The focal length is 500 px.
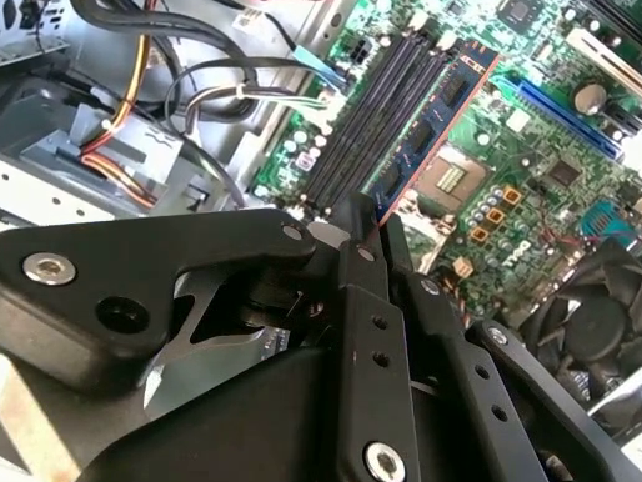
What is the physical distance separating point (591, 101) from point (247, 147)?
0.233 metres

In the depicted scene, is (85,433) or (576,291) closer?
(85,433)

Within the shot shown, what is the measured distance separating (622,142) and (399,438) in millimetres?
337

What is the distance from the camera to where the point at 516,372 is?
0.103 metres

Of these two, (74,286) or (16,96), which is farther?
(16,96)

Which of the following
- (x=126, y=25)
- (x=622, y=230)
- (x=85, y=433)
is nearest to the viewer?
(x=85, y=433)

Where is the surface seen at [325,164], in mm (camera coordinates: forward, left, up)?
(342, -3, 53)

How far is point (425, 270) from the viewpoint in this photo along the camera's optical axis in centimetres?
37.0

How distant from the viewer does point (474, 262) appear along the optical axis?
0.384 m

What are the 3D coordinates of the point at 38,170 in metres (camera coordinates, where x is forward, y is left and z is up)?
(0.208, 0.116, 0.029)

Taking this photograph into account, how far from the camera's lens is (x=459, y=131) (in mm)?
333

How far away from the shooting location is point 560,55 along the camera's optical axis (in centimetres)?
30.6

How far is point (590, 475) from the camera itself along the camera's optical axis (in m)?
0.084

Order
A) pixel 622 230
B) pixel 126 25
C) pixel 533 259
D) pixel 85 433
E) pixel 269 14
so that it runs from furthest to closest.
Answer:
1. pixel 533 259
2. pixel 622 230
3. pixel 269 14
4. pixel 126 25
5. pixel 85 433

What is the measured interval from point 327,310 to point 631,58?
309mm

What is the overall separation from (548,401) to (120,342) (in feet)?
0.267

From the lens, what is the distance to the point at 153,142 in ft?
0.987

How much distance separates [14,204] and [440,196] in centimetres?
26.0

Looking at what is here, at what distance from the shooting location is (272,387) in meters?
0.075

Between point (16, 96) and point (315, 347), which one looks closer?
point (315, 347)

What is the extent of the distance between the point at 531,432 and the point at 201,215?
0.080 m

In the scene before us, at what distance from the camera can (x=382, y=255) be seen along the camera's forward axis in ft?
0.419

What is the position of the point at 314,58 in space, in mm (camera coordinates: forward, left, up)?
(303, 4, 112)
